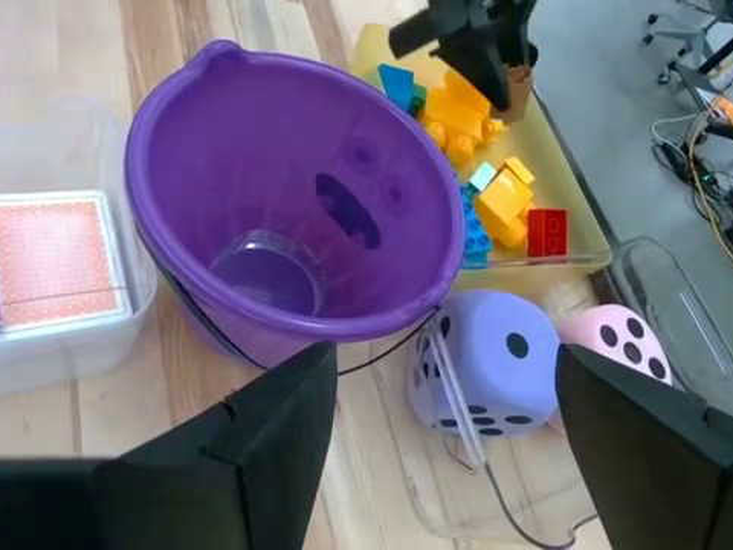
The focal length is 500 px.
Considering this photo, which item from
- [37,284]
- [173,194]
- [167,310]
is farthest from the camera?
[167,310]

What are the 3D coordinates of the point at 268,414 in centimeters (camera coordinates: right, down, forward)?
(-1.4, 2.0, 7.2)

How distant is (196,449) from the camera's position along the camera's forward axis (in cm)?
6.2

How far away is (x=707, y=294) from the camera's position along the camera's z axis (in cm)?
213.9

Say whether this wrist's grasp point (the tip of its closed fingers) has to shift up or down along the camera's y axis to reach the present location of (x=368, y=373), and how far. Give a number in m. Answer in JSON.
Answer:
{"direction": "down", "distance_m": 0.052}

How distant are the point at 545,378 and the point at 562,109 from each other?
8.116ft

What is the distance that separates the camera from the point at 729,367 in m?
0.36

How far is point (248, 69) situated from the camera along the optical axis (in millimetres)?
267

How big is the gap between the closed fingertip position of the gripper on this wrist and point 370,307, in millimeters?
201

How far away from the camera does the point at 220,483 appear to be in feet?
0.18

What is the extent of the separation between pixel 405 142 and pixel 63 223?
0.679ft

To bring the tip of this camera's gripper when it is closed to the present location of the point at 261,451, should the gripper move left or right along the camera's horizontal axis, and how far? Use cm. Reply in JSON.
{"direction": "left", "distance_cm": 3.2}

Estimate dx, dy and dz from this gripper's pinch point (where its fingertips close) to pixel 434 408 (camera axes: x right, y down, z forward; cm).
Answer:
(2.7, 6.9, 21.6)

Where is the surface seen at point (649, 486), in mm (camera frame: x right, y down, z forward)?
(42, 31, 70)

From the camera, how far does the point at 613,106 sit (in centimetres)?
267.3

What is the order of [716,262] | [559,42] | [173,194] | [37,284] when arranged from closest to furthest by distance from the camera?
1. [173,194]
2. [37,284]
3. [716,262]
4. [559,42]

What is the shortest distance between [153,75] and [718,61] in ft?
11.82

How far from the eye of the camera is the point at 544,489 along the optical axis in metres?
0.36

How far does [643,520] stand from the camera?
0.07 metres

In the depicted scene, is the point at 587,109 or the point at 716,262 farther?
the point at 587,109

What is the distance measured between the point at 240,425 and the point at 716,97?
3.60 metres

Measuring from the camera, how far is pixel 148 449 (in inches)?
2.50

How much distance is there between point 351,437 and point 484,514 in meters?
0.11

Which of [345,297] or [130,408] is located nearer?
[130,408]

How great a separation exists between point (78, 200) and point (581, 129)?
8.315 feet

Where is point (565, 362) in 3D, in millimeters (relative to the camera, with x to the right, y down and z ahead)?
(40, 18, 98)

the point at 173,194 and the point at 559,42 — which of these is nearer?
the point at 173,194
